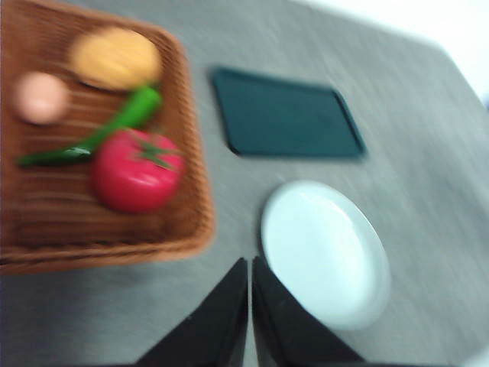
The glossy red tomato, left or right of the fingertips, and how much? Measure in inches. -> 3.8 in left
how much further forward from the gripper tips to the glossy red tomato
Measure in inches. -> about 7.1 in
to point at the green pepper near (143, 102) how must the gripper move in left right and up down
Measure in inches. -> 4.7 in left, 0.8 in up
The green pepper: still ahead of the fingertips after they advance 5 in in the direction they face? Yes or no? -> yes
